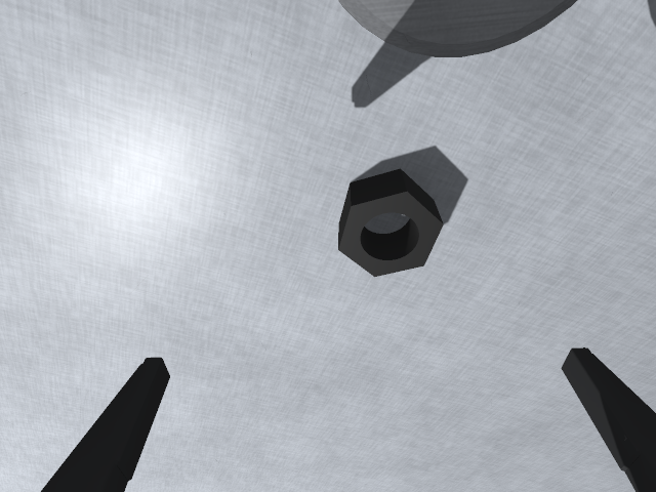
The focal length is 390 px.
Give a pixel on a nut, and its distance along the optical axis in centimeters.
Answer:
[394,244], 17.5 centimeters

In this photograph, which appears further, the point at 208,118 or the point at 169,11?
the point at 208,118

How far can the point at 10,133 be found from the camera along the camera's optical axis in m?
0.16

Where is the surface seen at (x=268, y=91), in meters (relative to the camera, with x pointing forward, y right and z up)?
(0.146, -0.023, 0.058)

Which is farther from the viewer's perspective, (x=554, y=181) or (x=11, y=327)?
(x=11, y=327)

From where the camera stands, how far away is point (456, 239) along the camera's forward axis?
0.18 metres

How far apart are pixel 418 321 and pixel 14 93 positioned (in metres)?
0.21

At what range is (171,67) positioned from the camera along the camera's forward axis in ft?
0.47

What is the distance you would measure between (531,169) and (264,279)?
0.443 feet

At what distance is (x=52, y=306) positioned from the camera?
21.9 cm

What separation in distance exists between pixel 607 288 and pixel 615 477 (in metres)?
0.23

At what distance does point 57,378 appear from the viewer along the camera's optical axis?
0.26m

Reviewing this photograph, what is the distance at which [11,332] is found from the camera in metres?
0.23

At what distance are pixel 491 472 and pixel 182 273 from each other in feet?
1.00

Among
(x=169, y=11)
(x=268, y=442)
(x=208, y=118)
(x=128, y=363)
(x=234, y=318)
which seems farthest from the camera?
(x=268, y=442)

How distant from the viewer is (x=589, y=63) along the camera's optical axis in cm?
13.8

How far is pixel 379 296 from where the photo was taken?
0.21 meters

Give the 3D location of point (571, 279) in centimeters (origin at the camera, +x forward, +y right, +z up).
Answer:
(19.8, 12.5, -1.7)
